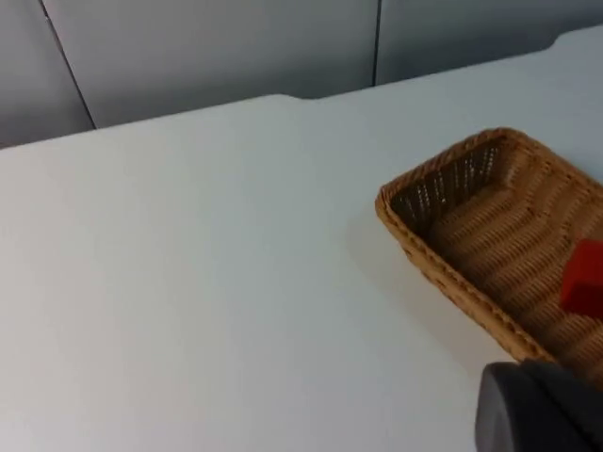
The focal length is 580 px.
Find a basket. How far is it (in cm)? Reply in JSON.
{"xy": [443, 268], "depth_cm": 51.0}
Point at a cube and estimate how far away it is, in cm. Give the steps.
Position in the image: (584, 278)
Endpoints: (581, 241), (581, 314)
Apparent size = 314 - 241 = 73 px
Physical size ≈ 6.6 cm
Depth = focal length · physical size / apparent size = 580 · 6.6 / 73 = 52.4 cm
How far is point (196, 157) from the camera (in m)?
0.714
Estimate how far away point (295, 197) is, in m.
0.661
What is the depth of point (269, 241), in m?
0.621
